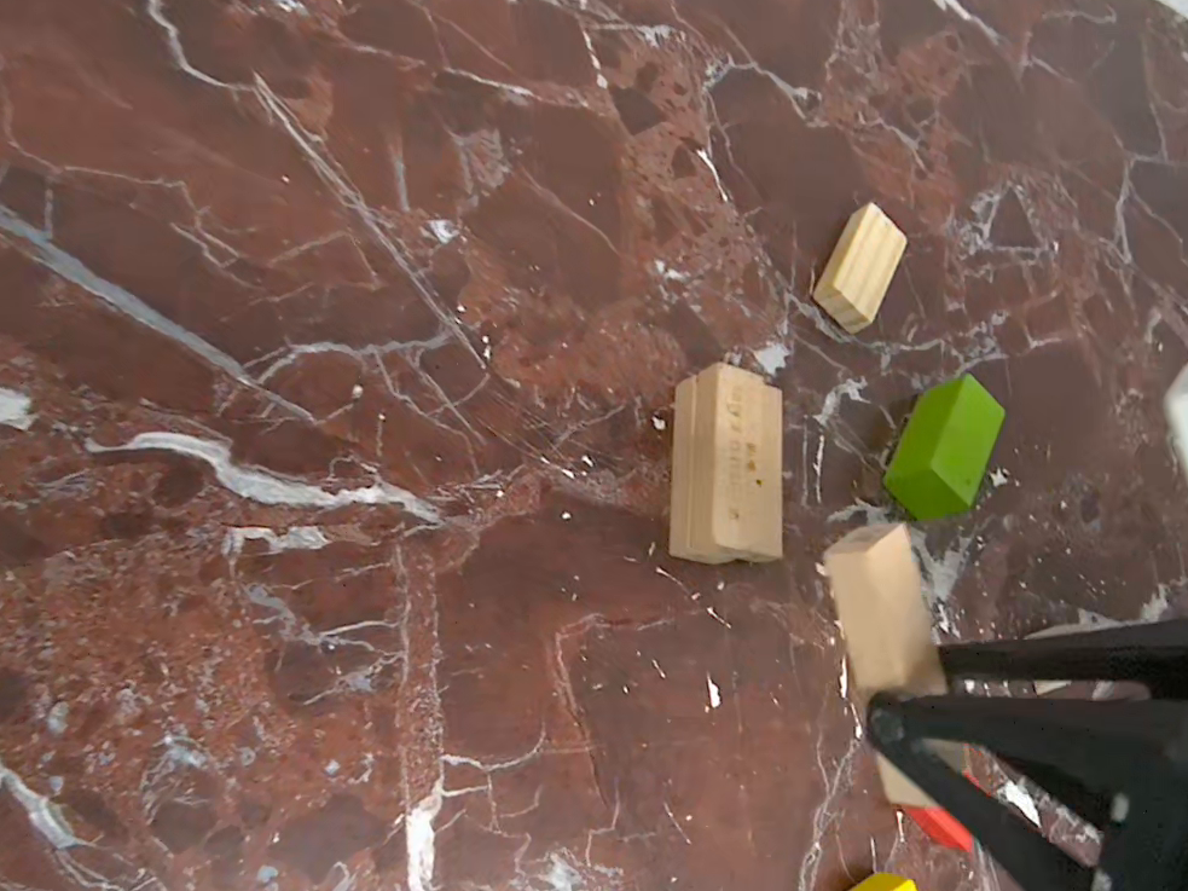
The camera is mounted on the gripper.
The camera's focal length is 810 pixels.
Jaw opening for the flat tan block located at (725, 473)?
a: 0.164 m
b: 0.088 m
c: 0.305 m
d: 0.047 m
d
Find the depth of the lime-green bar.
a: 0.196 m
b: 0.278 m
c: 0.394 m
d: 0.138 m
c
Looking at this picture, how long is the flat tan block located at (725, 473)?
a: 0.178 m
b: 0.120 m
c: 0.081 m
c
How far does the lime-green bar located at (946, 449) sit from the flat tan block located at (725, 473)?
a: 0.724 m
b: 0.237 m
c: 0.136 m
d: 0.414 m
c
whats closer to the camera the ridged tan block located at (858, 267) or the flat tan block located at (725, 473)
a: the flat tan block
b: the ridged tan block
a
